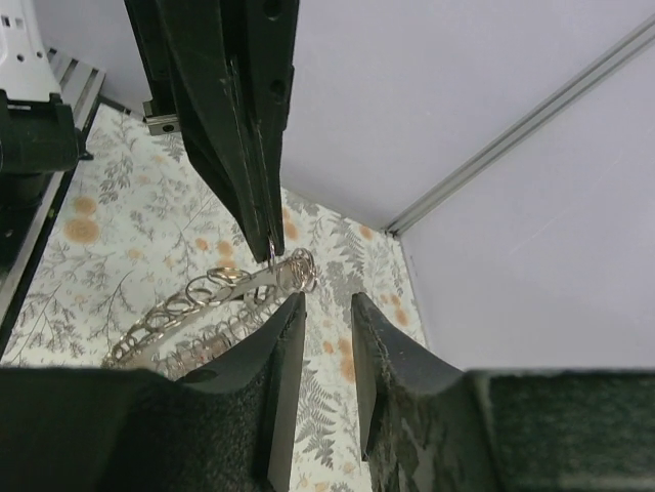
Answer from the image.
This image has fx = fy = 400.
Tell me how far it is between the point at column 91, row 299 and the point at column 164, row 22. In cm, please. Roughly is fine. Format: JSON
Answer:
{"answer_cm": 42}
Next: the point at column 352, row 275 or the point at column 91, row 299, which is closer to the camera? Format: JSON
Answer:
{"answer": "point at column 91, row 299"}
From where this photo was taken, how far away is the point at column 625, row 182, in cm? Roughly is fine. Format: JSON
Answer:
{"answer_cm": 67}
distance from camera to the point at column 101, row 207, in cm? Roughly is fine. Format: JSON
Answer:
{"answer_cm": 54}
